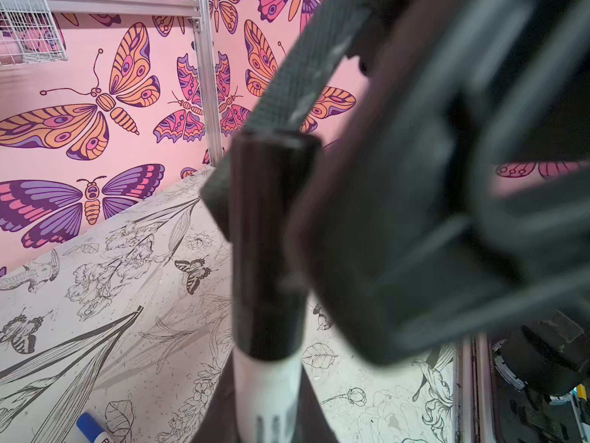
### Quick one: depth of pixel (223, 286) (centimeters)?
43.0

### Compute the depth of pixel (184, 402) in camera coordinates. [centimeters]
29.3

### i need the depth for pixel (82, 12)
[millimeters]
398

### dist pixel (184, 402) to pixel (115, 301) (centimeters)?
20.4

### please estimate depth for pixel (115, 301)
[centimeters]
38.7

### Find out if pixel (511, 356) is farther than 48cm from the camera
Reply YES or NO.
NO.

